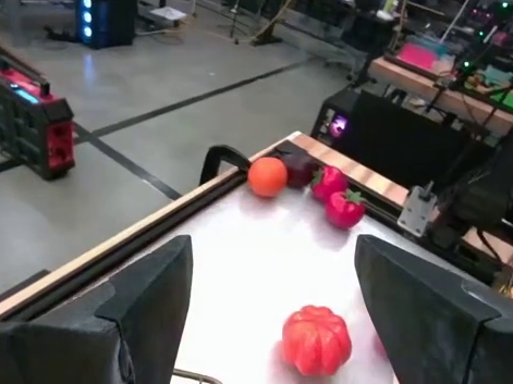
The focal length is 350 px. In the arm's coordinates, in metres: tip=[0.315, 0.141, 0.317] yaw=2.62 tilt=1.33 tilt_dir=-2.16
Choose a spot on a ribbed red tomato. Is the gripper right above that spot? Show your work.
Ribbed red tomato: pixel (317, 346)
Going straight down, the gripper lands: below the picture
Error right in the picture ≈ 0.141 m
Error up in the picture ≈ 0.140 m
Picture right, in the arm's axes = (cos(yaw), sin(yaw)) = (cos(2.62), sin(2.62)) = (-0.867, 0.498)
Picture up, in the arm's axes = (-sin(yaw), cos(yaw)) = (-0.498, -0.867)
Move = error right × picture right + error up × picture up = 0.141 × (-0.867, 0.498) + 0.140 × (-0.498, -0.867) = (-0.192, -0.051) m
Target = tip + move = (0.315, 0.141) + (-0.192, -0.051) = (0.123, 0.090) m
Distance to move = √((-0.192)² + (-0.051)²) = 0.199 m
Lined up (within 0.02 m)? 0.199 ≥ 0.02, so no
